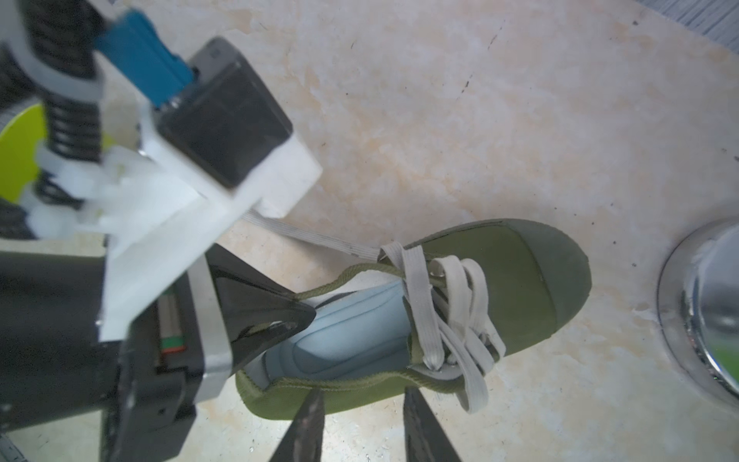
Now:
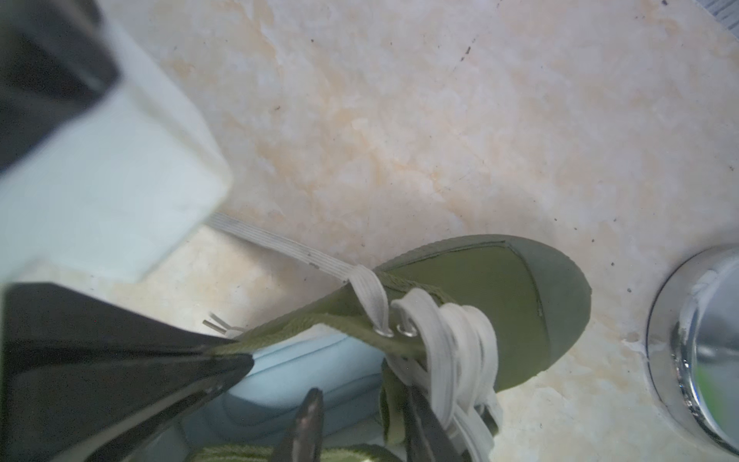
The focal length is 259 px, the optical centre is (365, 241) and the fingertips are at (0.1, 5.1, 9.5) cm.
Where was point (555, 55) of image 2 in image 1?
[541, 78]
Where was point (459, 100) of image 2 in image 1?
[463, 122]
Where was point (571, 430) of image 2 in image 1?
[592, 394]
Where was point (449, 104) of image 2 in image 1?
[455, 126]
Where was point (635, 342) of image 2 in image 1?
[645, 311]
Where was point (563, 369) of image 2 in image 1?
[577, 337]
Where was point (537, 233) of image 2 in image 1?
[539, 221]
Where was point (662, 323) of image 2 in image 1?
[670, 293]
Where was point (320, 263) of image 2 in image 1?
[359, 252]
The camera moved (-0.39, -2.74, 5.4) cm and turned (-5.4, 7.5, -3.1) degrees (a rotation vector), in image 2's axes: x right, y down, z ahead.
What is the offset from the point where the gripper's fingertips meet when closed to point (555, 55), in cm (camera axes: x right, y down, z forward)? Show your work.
Match in image 1: (541, 78)
Lens distortion: small
Without the rotation = (541, 78) rotated by (5.4, -7.5, 3.1) degrees = (513, 66)
Disparity in x = 513 - 555 = -42 px
Pixels from centre = 513 - 365 = 148 px
Depth = (focal length * move right - pixels from centre * move ahead) / disparity = (259 * (-0.39) - 148 * 5.4) / (-42) = (-101.01 - 799.2) / (-42) = -900.21 / (-42) = 21.4 cm
Right of the camera ≈ 15.7 cm
Down from the camera ≈ -14.4 cm
Offset = (right, down, depth) - fingertips = (15.7, -14.4, 21.4) - (0.1, 5.1, 9.5) = (15.6, -19.5, 11.9) cm
Between the fingers? no
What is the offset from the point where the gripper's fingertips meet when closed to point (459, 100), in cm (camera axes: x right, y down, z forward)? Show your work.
Match in image 1: (463, 122)
Lens distortion: small
Without the rotation = (463, 122) rotated by (5.4, -7.5, 3.1) degrees = (436, 102)
Disparity in x = 436 - 459 = -23 px
Pixels from centre = 436 - 365 = 71 px
Depth = (focal length * move right - pixels from centre * move ahead) / disparity = (259 * (-0.39) - 71 * 5.4) / (-23) = (-101.01 - 383.4) / (-23) = -484.41 / (-23) = 21.1 cm
Right of the camera ≈ 7.7 cm
Down from the camera ≈ -10.8 cm
Offset = (right, down, depth) - fingertips = (7.7, -10.8, 21.1) - (0.1, 5.1, 9.5) = (7.6, -15.9, 11.6) cm
Between the fingers? no
